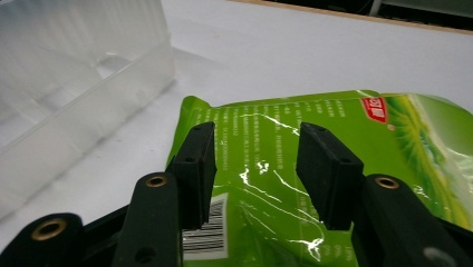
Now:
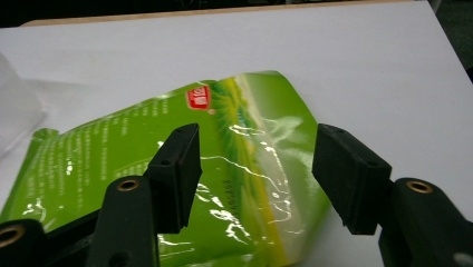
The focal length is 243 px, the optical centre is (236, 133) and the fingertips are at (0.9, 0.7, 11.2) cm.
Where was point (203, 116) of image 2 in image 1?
[383, 130]
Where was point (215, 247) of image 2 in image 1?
out of view
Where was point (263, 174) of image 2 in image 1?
[467, 212]
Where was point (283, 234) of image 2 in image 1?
out of view
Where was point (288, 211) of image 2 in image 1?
out of view
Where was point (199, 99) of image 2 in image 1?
[376, 110]
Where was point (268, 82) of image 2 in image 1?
[447, 111]
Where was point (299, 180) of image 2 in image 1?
out of view
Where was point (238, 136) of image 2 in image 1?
[424, 161]
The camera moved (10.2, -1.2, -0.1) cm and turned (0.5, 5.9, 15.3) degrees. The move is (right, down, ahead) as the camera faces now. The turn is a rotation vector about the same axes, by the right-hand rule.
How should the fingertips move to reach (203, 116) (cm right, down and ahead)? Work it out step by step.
In image 1: (383, 130)
Lens distortion: small
With the camera's turn undone = (383, 130) rotated by (-0.5, -5.9, -15.3) degrees = (346, 99)
Shift in x = 346 − 203 = 143 px
Pixels from centre = 346 − 236 = 110 px
Depth = (focal length × move right − pixels from centre × move ahead) / shift = (243 × 10.2 − 110 × (-0.1)) / 143 = (2478.6 − (-11)) / 143 = 2489.6 / 143 = 17.4 cm
Right of the camera = (x − centre x) × depth / focal length = (203 − 236) × 17.4 / 243 = -2.4 cm
Down from the camera = (y − centre y) × depth / focal length = (116 − 133) × 17.4 / 243 = -1.2 cm
Offset = (right, down, depth) − fingertips = (-2.4, -1.2, 17.4) − (0.9, 0.7, 11.2) = (-3.3, -1.9, 6.2) cm
Would the fingertips close on that exact spot? no
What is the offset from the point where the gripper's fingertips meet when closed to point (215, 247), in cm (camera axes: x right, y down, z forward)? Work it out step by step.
In image 1: out of view, so can't triangulate
Depth by eye ≈ 12.8 cm
Right of the camera = (x − centre x) × depth / focal length = (215 − 236) × 12.8 / 243 = -1.1 cm
Down from the camera = (y − centre y) × depth / focal length = (247 − 133) × 12.8 / 243 = 6.0 cm
Offset = (right, down, depth) − fingertips = (-1.1, 6.0, 12.8) − (0.9, 0.7, 11.2) = (-2.0, 5.3, 1.6) cm
Would the fingertips close on that exact spot? no
